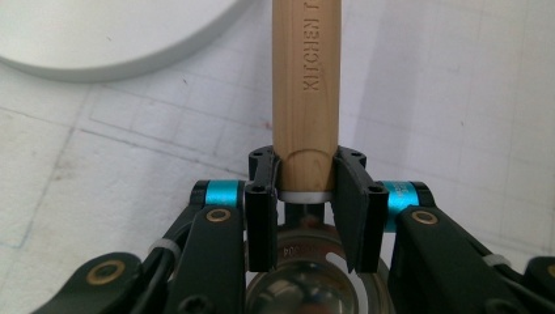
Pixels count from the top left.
depth of the handle seen at [304, 98]
Measure in centimeters. Number only. 8.0
How far from the camera would you say the spot at pixel [377, 54] is in centimeters? Number only. 15.2
Give the depth of the shiny bowl seen at [308, 288] relative to the camera. Measure in centimeters. Number only. 8.0
